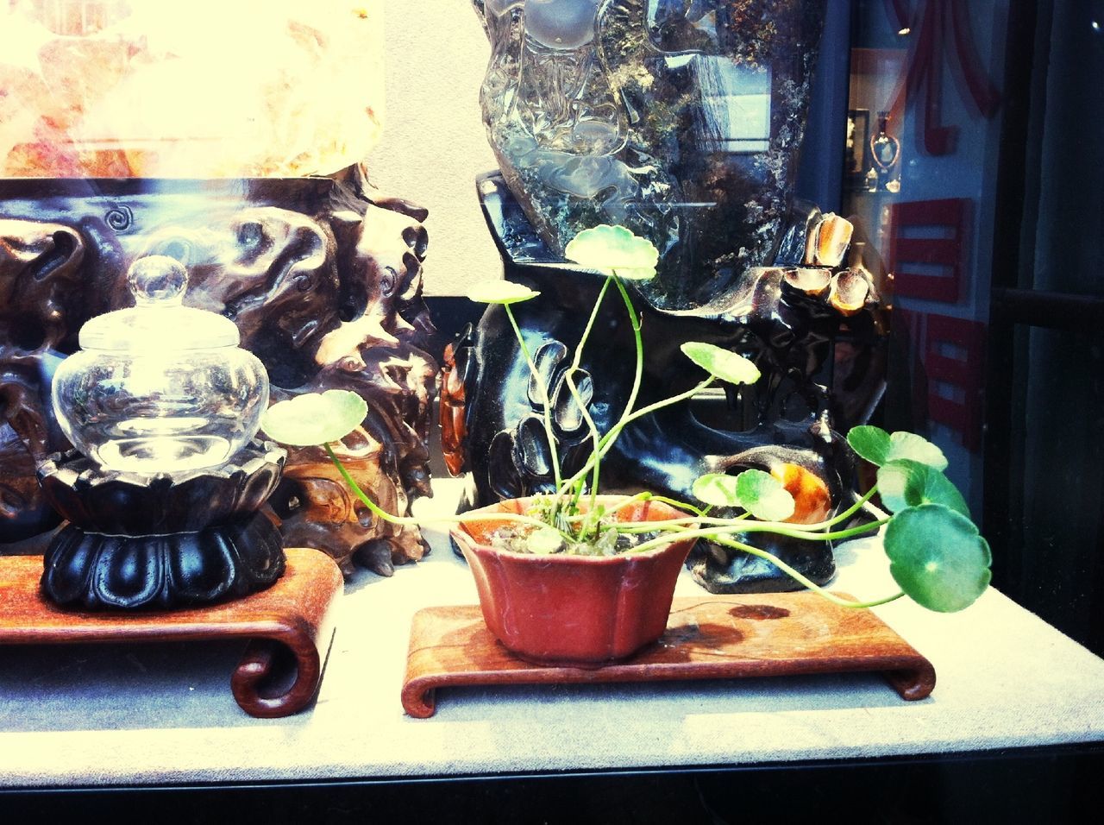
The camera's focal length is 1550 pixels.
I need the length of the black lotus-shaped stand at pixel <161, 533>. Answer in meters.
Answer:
0.121 m
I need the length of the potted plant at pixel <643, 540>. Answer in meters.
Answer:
0.383 m
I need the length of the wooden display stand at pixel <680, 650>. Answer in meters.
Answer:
0.273 m
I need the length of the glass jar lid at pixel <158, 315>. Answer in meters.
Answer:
0.084 m
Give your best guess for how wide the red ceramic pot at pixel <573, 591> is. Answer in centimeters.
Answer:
10.3 cm
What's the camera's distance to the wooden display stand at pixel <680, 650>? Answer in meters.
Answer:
0.839 m
